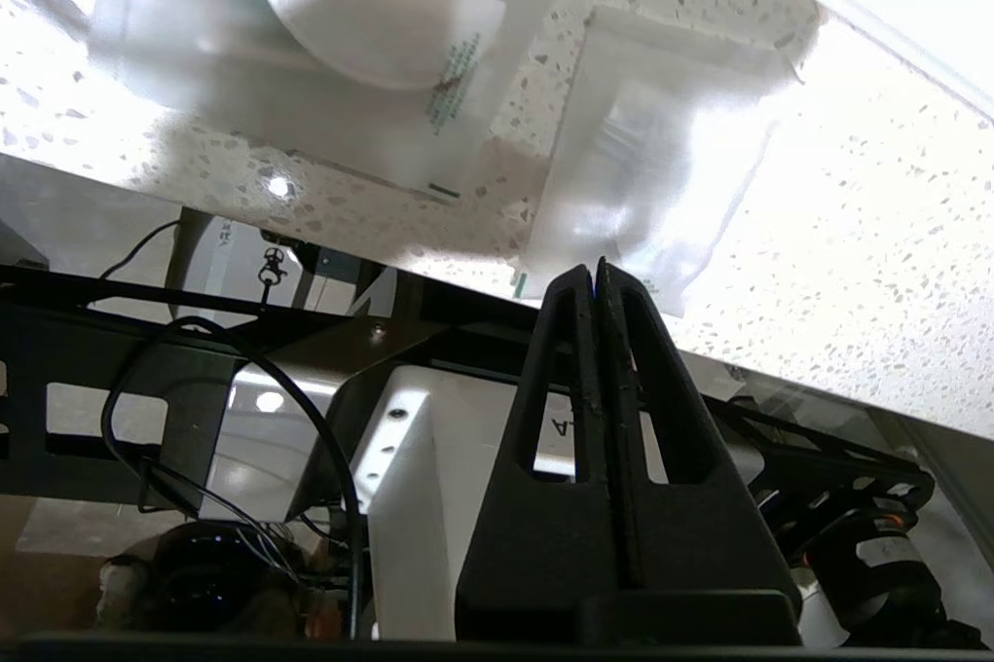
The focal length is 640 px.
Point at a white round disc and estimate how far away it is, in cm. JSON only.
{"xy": [367, 19], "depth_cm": 15.7}
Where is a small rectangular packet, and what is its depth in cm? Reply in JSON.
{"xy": [648, 165], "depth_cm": 20.1}
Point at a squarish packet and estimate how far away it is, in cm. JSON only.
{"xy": [308, 79], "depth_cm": 16.5}
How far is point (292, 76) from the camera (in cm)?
16.4
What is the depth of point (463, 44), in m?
0.166
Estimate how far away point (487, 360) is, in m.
0.397
